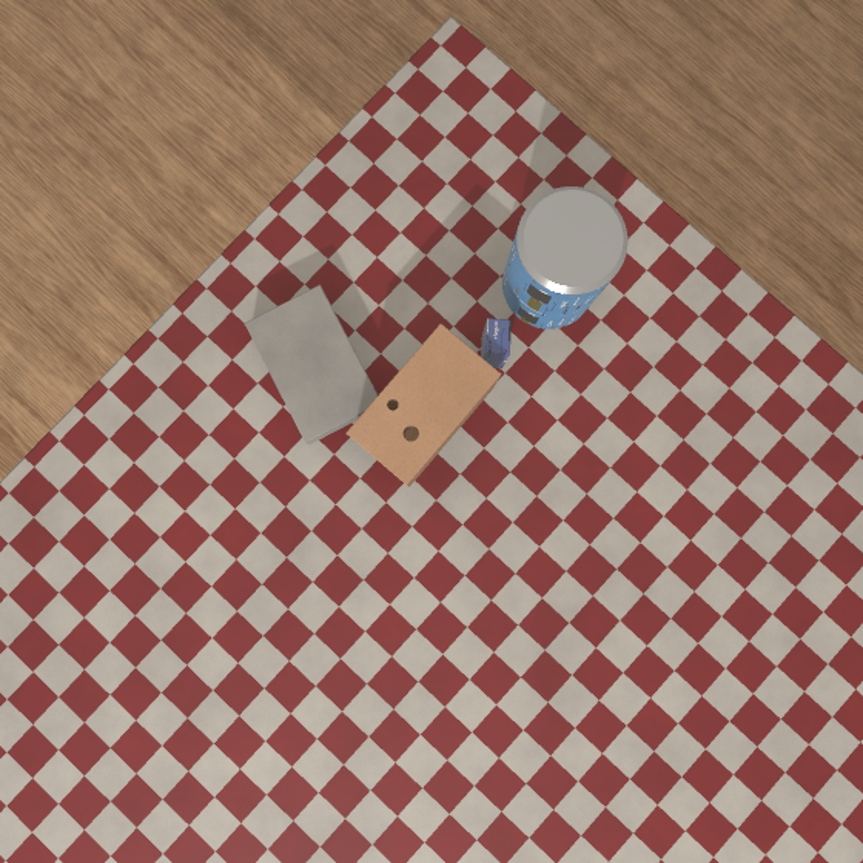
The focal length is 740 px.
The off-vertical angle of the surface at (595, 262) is 90°.
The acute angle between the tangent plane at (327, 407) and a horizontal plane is 0°.
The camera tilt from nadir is 5°.
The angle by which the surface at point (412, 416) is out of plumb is 89°.
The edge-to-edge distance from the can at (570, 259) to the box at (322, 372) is 4.9 inches.
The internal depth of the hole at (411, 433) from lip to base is 0.9 inches.
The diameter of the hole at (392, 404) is 0.3 inches.
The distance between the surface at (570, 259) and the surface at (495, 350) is 3.3 inches.
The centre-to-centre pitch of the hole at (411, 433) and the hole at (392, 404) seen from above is 0.9 inches.
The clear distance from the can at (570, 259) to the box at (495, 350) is 0.7 inches.
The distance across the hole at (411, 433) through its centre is 0.4 inches.
